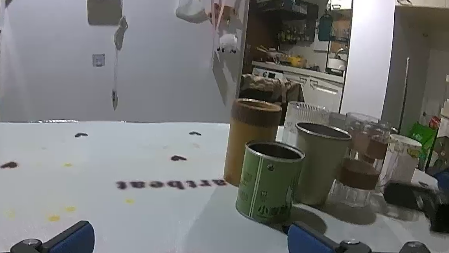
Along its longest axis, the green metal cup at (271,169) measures 9.9 cm.
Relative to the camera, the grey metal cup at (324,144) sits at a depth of 34.0 cm.
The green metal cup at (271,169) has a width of 6.6 cm.
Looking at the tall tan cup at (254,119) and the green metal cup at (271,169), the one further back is the tall tan cup.
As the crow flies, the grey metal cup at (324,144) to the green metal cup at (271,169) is 9.0 cm.
